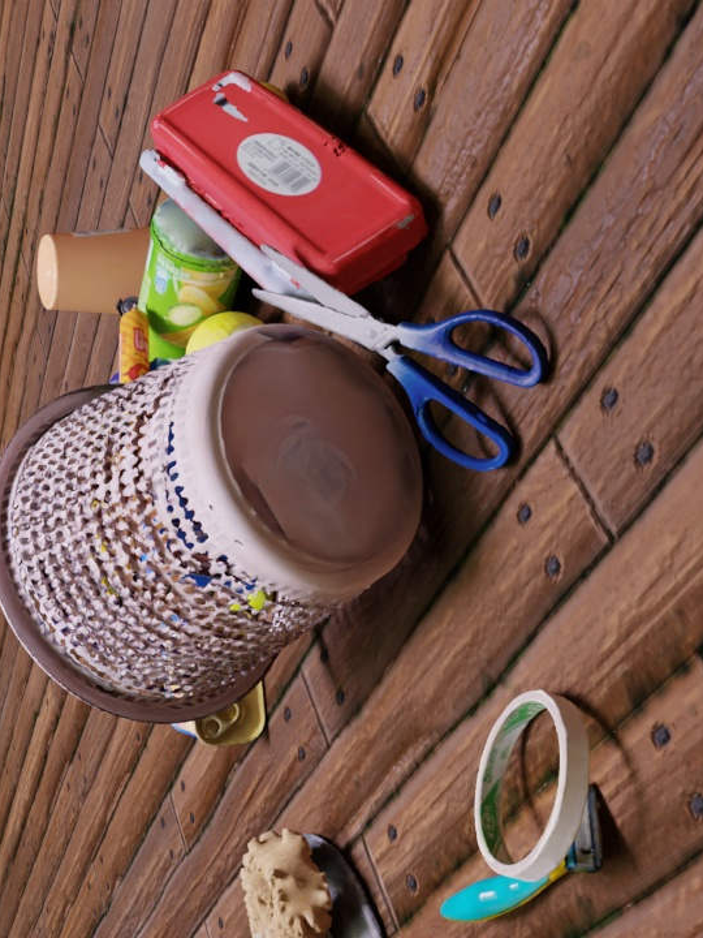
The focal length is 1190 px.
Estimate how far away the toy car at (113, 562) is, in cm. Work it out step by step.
Opposite edges: (99, 498), (118, 606)
Real span: about 10.8 cm
Span in pixels = sqrt((118 - 99)^2 + (606 - 498)^2) = 110 px
Depth = focal length * real span / span in pixels = 1190 * 10.8 / 110 = 116.8 cm
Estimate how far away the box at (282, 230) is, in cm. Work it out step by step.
Opposite edges: (146, 150), (406, 341)
Real span: about 19.3 cm
Span in pixels = sqrt((406 - 146)^2 + (341 - 150)^2) = 323 px
Depth = focal length * real span / span in pixels = 1190 * 19.3 / 323 = 71.1 cm
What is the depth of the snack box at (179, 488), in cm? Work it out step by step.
Opposite edges: (165, 366), (239, 599)
Real span: about 17.1 cm
Span in pixels = sqrt((239 - 165)^2 + (599 - 366)^2) = 244 px
Depth = focal length * real span / span in pixels = 1190 * 17.1 / 244 = 83.4 cm
